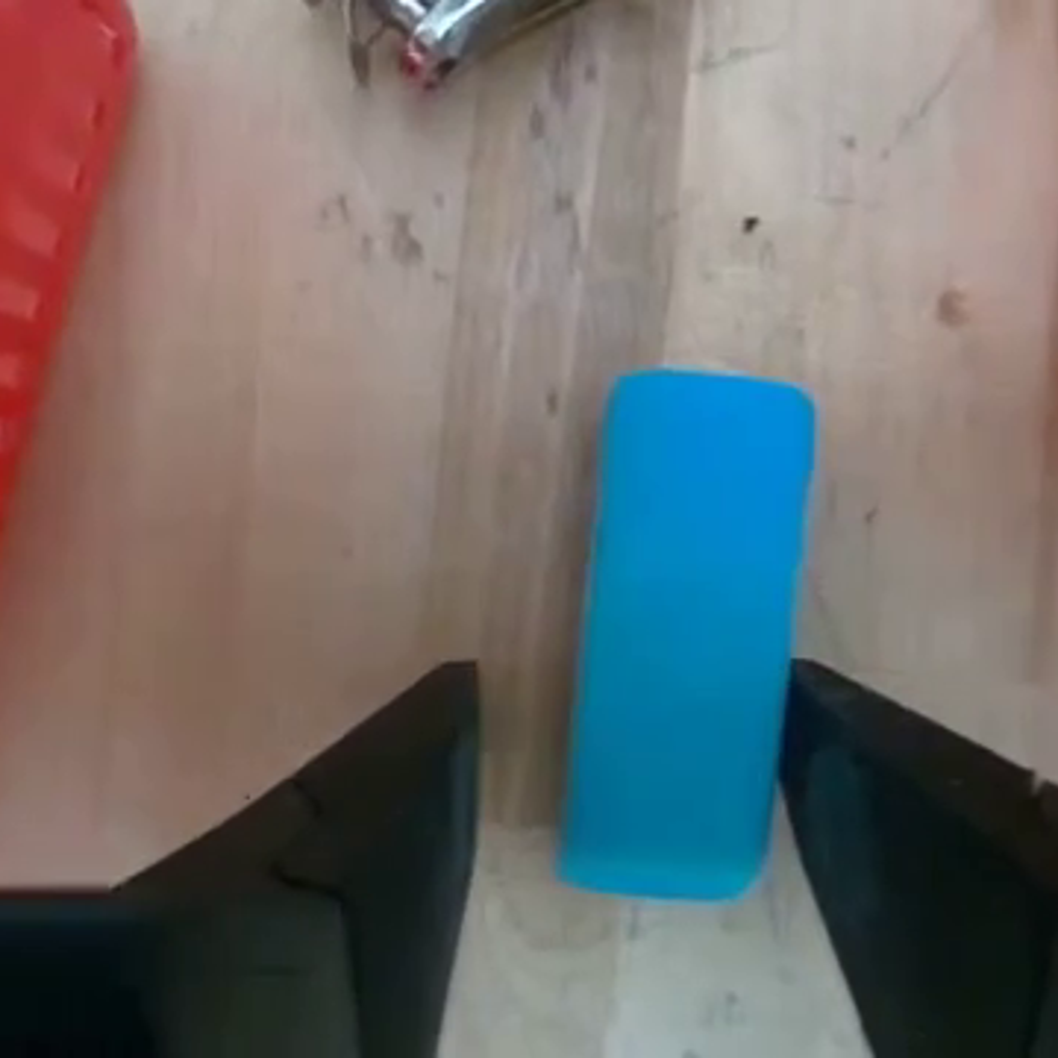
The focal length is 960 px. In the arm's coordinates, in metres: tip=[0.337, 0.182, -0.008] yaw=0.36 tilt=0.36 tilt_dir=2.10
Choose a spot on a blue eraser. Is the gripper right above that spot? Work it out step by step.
Blue eraser: at (686, 659)
Spot straight below the gripper: (632, 693)
Offset right in the image ≈ 0.005 m
Offset up in the image ≈ 0.007 m
Image right, in the arm's axes = (cos(yaw), sin(yaw)) = (cos(0.36), sin(0.36)) = (0.936, 0.352)
Image up, in the arm's axes = (-sin(yaw), cos(yaw)) = (-0.352, 0.936)
Move = offset right × image right + offset up × image up = 0.005 × (0.936, 0.352) + 0.007 × (-0.352, 0.936) = (0.002, 0.008) m
New position = tip + move = (0.337, 0.182) + (0.002, 0.008) = (0.339, 0.190) m
Distance to move = √(0.002² + 0.008²) = 0.008 m
Lined up (within 0.02 m)? 0.008 < 0.02, so yes
